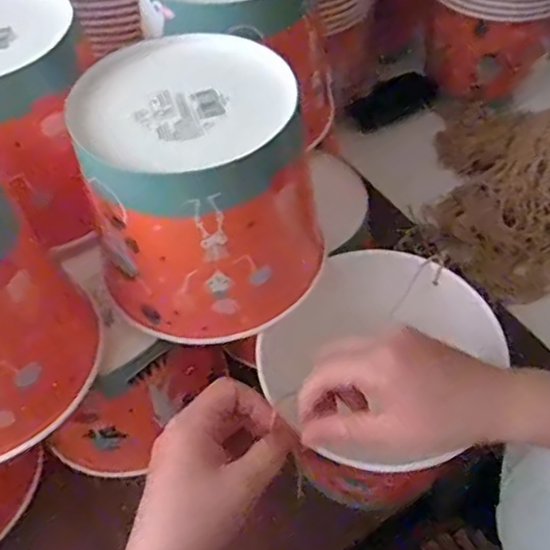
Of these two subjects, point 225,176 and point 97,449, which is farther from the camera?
point 97,449

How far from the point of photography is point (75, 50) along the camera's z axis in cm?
41.0

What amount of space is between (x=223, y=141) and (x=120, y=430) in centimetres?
23.8

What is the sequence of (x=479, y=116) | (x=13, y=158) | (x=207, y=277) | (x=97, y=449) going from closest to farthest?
1. (x=207, y=277)
2. (x=13, y=158)
3. (x=97, y=449)
4. (x=479, y=116)

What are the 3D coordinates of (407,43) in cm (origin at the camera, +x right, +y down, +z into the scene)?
(15.8, -27.5, 72.5)

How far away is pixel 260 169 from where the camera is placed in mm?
331

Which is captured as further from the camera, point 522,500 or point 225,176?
point 522,500

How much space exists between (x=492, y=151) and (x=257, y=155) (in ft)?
1.473

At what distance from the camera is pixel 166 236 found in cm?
34.2

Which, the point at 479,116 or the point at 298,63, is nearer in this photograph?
the point at 298,63

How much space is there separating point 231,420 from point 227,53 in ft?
0.730

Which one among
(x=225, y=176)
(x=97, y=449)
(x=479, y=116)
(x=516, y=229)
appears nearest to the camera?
(x=225, y=176)

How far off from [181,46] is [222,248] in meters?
0.135

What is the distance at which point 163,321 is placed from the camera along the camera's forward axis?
399 millimetres

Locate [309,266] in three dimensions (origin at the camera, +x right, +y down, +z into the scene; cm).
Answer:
(2.5, -0.6, 43.2)

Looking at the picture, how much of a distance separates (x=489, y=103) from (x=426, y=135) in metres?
0.081

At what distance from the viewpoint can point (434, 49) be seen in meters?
0.717

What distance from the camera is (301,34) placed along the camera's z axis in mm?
464

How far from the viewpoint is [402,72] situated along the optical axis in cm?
74.0

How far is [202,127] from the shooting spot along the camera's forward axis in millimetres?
344

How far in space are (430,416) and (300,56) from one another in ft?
0.972

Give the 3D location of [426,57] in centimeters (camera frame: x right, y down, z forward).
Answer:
(18.1, -25.9, 72.6)

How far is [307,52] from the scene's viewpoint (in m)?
0.474
